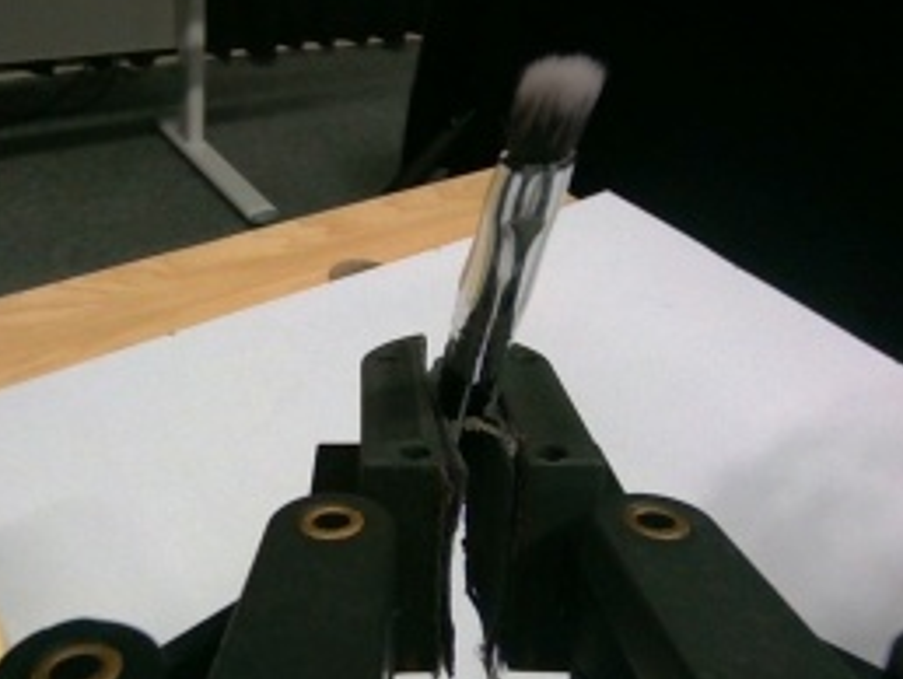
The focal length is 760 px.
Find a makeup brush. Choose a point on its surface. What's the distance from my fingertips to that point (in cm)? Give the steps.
Where the fingertips would meet: at (443, 429), depth ~ 11.4 cm
Makeup brush: at (561, 82), depth ~ 6.9 cm
Ahead = object depth - fingertip depth = 6.9 - 11.4 = -4.5 cm
Right of the fingertips ~ 0.7 cm
Down from the fingertips ~ -3.5 cm
Straight-line distance = sqrt(ahead**2 + right**2 + down**2) = sqrt((-4.5)**2 + 0.7**2 + (-3.5)**2) = 5.7 cm
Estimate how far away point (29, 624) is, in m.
0.280
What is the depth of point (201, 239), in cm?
158.6
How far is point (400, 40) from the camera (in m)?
2.605
